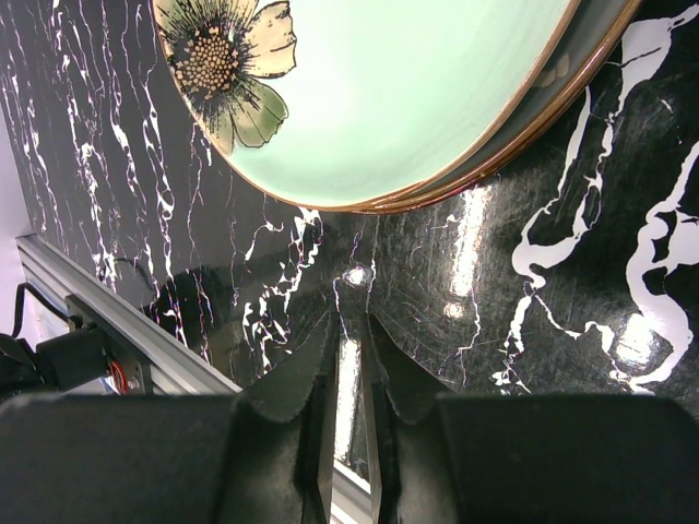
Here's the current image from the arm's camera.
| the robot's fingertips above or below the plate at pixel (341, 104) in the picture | below |
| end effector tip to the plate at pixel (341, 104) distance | 8.4 cm |
